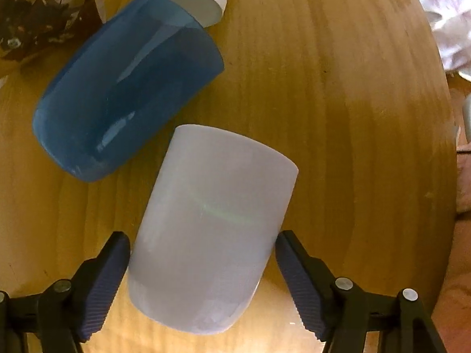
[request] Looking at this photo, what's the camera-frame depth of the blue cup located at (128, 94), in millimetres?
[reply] about 110 mm
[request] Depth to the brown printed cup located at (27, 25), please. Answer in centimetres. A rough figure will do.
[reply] about 12 cm
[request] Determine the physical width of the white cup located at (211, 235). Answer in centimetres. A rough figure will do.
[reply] about 6 cm
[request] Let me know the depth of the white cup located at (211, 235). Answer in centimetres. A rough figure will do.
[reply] about 9 cm
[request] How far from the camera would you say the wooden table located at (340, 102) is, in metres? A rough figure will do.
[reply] about 0.15 m
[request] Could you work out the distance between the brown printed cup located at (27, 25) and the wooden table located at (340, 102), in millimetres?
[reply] about 229 mm
